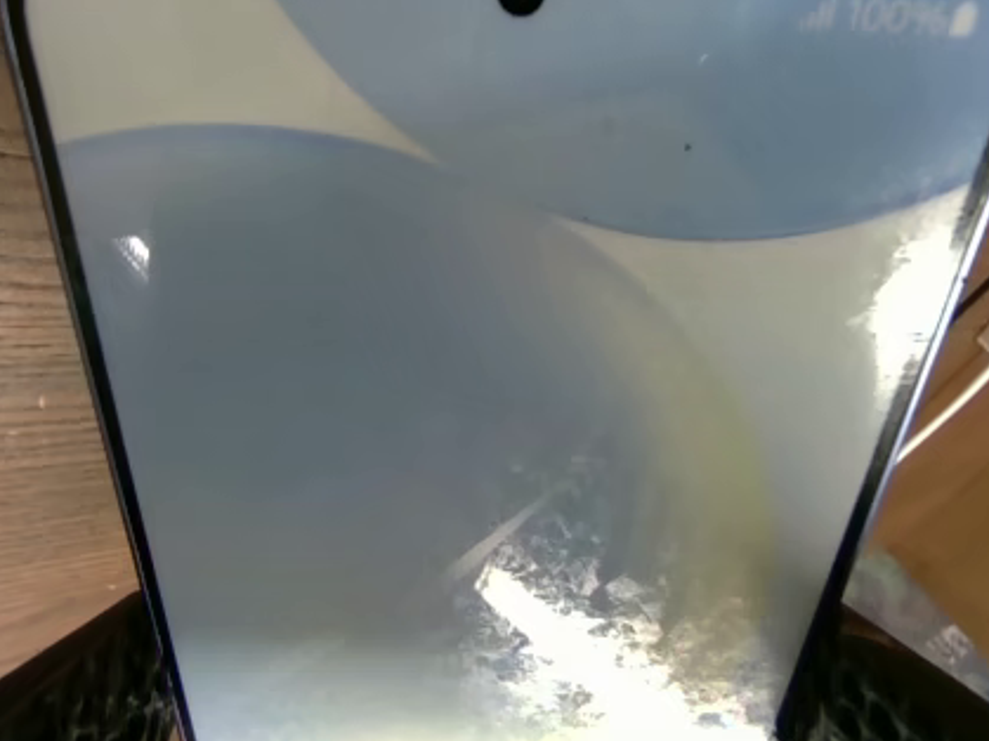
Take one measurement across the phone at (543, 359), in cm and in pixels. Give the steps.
True span ≈ 7.6 cm
Edges: (86, 359), (928, 359)
Apparent span = 928 - 86 = 842 px
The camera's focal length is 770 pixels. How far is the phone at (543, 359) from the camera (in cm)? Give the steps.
Distance = focal length × true span / apparent span = 770 × 7.6 / 842 = 7.0 cm
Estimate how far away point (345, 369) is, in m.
0.070
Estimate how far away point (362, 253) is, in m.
0.065
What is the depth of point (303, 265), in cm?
6.6
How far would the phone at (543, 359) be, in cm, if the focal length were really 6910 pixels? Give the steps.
Distance = focal length × true span / apparent span = 6910 × 7.6 / 842 = 62.4 cm
